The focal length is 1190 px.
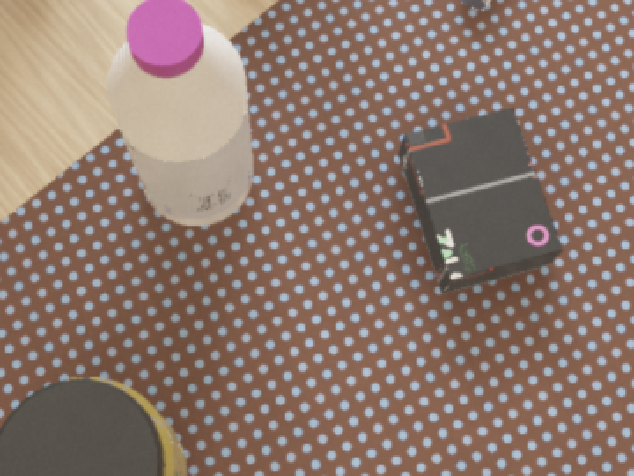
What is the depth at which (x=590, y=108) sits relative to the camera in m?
0.654

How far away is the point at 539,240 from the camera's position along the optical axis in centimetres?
59.9

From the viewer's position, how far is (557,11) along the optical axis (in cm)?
66.8

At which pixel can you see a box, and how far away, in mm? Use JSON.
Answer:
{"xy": [478, 200], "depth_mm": 604}

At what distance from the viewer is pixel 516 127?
2.014 ft

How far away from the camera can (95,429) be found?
50.8cm
